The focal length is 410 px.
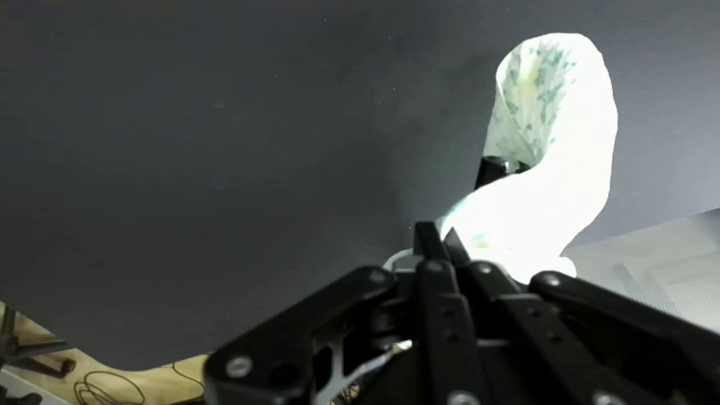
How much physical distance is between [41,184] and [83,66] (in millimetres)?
159

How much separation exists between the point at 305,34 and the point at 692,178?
1.553 ft

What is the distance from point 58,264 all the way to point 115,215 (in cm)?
12.6

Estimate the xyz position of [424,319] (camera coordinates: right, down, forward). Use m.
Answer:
(0.014, 0.027, 0.095)

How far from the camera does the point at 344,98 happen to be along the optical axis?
398 mm

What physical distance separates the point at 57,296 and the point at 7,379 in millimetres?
1849

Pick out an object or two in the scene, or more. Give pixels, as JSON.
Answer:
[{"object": "cloth", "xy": [540, 197]}]

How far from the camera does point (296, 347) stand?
91 mm

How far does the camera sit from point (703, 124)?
443 mm

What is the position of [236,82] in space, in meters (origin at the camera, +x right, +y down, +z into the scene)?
(-0.117, -0.113, 0.382)

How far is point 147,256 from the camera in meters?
0.522

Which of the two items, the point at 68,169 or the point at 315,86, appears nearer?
the point at 315,86

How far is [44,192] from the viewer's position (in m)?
0.449

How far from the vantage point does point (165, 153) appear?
1.400ft

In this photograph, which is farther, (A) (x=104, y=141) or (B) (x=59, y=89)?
(A) (x=104, y=141)

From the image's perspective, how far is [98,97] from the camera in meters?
0.384

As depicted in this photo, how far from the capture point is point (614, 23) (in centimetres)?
36.7

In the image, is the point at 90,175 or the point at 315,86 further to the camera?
the point at 90,175
